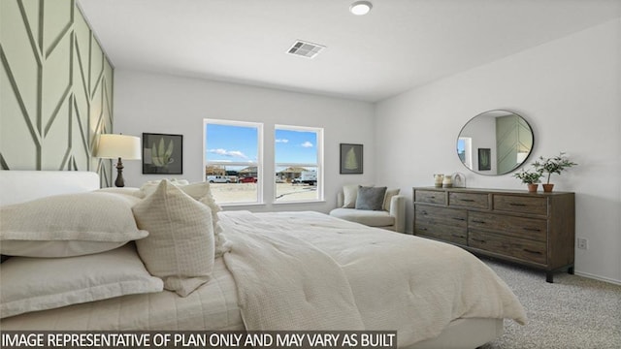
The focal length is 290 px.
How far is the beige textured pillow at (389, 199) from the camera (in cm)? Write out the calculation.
Edges: (397, 188), (384, 210)
True size ≈ 42.2 cm
Apparent size = √((397 - 384)² + (210 - 188)²) = 26 px
Depth = focal length × true size / apparent size = 290 × 42.2 / 26 = 470.7 cm
